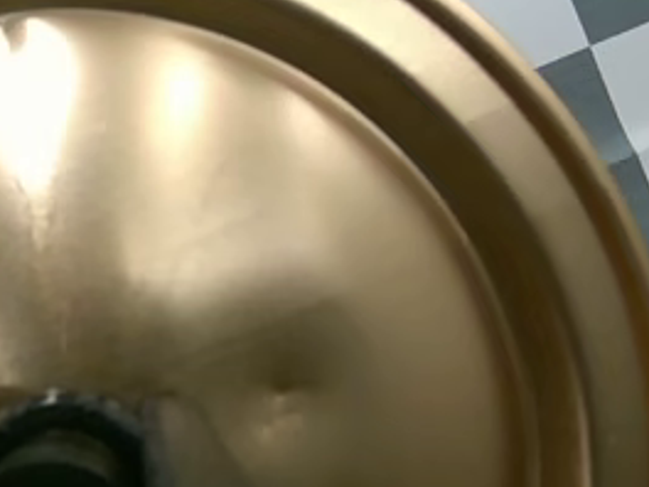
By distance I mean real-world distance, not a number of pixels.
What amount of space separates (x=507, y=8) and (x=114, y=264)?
0.555 m

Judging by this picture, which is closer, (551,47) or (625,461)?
(625,461)

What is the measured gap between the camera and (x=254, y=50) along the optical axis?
151 millimetres

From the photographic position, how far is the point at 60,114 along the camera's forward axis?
144mm

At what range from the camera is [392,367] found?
151 mm

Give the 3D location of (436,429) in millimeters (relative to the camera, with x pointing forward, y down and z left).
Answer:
(152, 28, -16)

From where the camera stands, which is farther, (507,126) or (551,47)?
(551,47)

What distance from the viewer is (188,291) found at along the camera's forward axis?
5.71 inches

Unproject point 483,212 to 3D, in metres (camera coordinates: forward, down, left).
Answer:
(0.152, -0.005, -0.024)

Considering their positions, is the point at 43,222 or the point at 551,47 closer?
the point at 43,222

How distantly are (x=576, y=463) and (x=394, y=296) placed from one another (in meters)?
0.036

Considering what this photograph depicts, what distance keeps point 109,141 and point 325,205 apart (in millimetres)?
35

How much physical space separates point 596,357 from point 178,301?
0.205ft

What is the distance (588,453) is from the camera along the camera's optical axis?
151mm

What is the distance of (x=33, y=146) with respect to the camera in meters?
0.143

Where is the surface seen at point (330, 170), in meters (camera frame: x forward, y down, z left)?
(0.151, -0.011, -0.001)

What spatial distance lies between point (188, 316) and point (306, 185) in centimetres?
2.7

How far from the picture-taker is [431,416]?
15.2cm

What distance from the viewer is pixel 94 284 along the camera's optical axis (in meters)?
0.143

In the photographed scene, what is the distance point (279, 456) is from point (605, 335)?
0.169 feet

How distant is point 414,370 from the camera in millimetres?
152
